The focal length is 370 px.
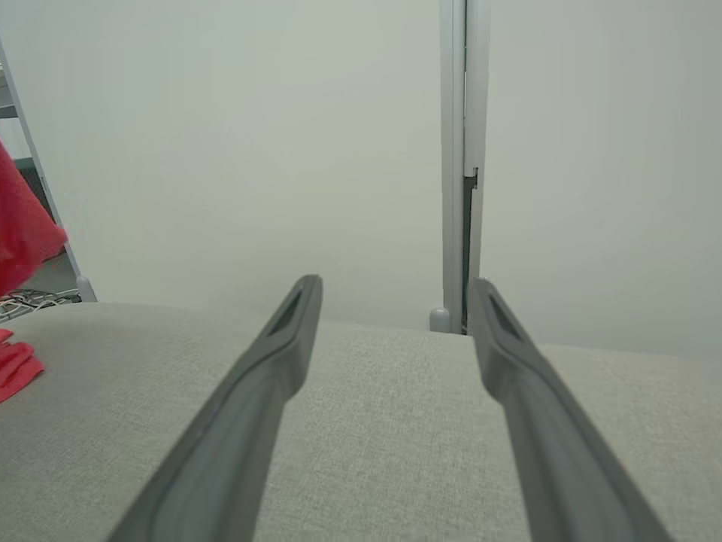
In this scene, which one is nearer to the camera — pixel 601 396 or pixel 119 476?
pixel 119 476

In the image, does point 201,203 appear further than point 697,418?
Yes

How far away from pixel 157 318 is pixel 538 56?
0.626 metres

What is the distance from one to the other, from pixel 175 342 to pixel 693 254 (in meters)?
0.713

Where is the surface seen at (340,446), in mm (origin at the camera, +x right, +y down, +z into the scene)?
(-14, 123, 259)

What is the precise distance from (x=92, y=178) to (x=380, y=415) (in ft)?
3.011

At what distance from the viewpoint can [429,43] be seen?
52.4 centimetres

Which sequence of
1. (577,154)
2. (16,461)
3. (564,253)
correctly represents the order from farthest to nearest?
1. (564,253)
2. (577,154)
3. (16,461)

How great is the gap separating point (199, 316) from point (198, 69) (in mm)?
460

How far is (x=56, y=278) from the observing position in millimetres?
1715

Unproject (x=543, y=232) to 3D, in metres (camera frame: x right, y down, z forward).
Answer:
(0.293, -0.062, 0.565)

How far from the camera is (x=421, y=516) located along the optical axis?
208 millimetres

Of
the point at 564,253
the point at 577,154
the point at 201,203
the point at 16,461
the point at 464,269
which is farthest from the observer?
the point at 201,203

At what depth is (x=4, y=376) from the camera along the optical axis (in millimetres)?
372

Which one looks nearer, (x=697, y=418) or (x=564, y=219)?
(x=697, y=418)

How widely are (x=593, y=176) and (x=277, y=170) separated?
532 mm

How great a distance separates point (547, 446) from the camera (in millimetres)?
60

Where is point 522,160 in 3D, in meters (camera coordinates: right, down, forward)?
(0.245, -0.169, 0.537)

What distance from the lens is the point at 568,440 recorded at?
0.194 ft

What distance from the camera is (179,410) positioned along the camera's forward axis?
1.030ft

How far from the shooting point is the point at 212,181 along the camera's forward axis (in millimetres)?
756

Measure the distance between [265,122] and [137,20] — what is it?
0.302 metres

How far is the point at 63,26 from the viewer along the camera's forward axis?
29.28 inches
